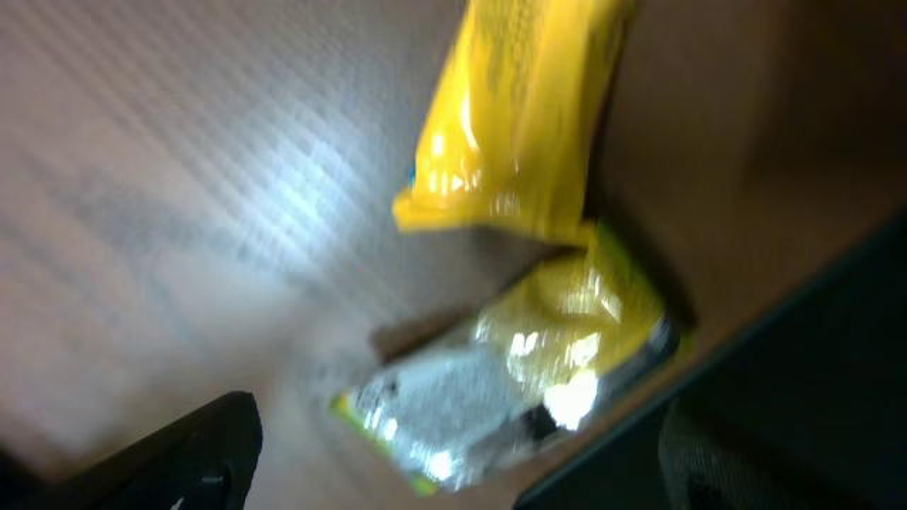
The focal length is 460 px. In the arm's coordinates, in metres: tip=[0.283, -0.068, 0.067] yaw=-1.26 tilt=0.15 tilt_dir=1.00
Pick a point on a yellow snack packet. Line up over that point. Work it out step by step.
Yellow snack packet: at (505, 143)
Spot straight below the gripper: (474, 277)
Error right in the image ≈ 0.009 m
Error up in the image ≈ 0.051 m
Image right, in the arm's axes = (cos(yaw), sin(yaw)) = (cos(-1.26), sin(-1.26)) = (0.306, -0.952)
Image up, in the arm's axes = (-sin(yaw), cos(yaw)) = (0.952, 0.306)
Move = error right × image right + error up × image up = 0.009 × (0.306, -0.952) + 0.051 × (0.952, 0.306) = (0.051, 0.007) m
Target = tip + move = (0.283, -0.068) + (0.051, 0.007) = (0.334, -0.061) m
Distance to move = √(0.051² + 0.007²) = 0.051 m
Lined up before moving (within 0.02 m)? 0.051 ≥ 0.02, so no
